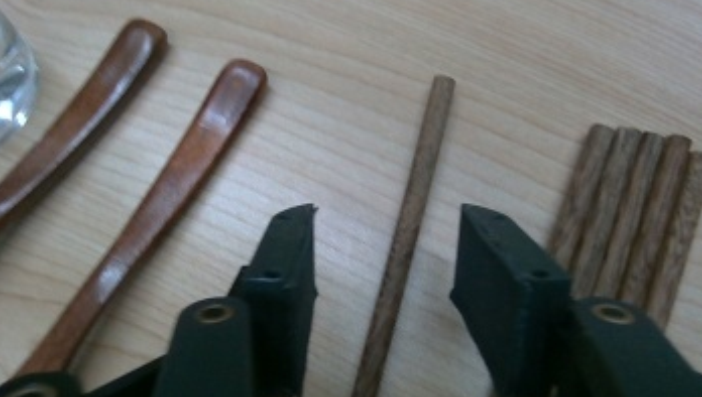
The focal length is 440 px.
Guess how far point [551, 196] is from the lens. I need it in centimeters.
around 13.2 cm
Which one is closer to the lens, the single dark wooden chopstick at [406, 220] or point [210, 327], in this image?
point [210, 327]
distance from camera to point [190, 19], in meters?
around 0.160 m
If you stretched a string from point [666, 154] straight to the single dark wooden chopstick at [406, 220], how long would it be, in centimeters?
around 7.9 cm
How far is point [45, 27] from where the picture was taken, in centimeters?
around 15.9 cm
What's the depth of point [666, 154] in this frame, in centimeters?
around 12.9 cm
